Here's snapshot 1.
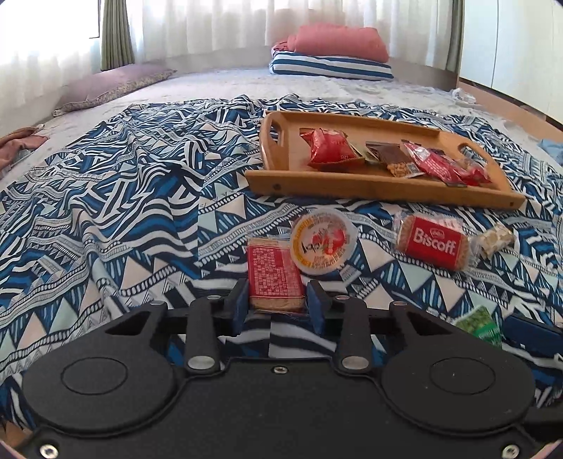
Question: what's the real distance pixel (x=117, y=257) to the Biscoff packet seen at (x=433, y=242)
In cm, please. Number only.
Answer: 25.6

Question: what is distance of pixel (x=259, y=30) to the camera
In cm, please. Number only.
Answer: 131.2

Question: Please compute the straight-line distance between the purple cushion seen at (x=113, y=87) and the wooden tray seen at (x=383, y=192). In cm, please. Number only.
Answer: 132.8

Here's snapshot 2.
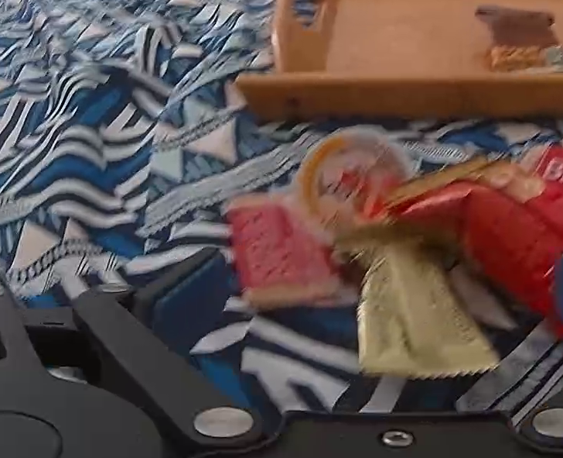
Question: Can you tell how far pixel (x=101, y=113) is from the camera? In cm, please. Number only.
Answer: 31.4

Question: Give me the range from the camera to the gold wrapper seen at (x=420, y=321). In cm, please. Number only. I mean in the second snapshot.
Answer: 17.8

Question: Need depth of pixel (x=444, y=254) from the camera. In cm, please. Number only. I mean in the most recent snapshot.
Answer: 20.4

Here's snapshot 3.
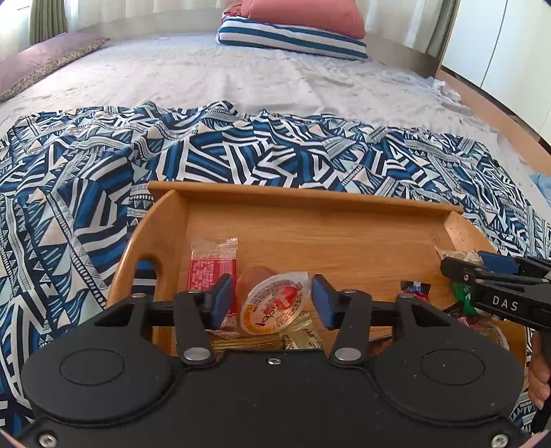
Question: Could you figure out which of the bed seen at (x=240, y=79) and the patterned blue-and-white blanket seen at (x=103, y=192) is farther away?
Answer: bed

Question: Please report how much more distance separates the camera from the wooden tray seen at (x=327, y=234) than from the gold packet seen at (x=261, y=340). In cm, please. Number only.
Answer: 9.2

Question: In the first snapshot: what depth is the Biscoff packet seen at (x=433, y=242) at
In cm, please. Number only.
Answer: 18.9

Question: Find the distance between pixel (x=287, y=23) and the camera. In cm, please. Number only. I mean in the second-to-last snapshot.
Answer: 34.3

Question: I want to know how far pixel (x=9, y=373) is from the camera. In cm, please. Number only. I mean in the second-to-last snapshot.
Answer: 7.3

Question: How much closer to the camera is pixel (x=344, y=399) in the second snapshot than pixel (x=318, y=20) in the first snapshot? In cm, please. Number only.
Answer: 110.8

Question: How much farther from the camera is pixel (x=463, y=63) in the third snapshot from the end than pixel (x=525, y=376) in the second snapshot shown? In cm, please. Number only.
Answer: 98.7

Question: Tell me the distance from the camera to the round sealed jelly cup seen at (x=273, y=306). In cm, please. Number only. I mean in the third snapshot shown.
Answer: 13.8

